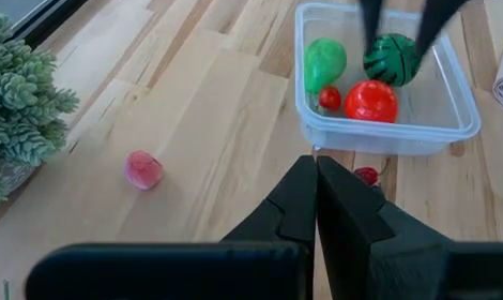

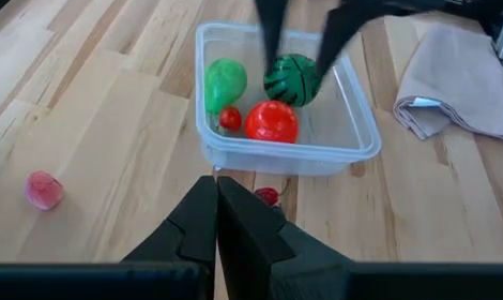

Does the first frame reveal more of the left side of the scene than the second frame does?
yes
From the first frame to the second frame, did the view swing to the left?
no
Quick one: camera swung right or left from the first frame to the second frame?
right
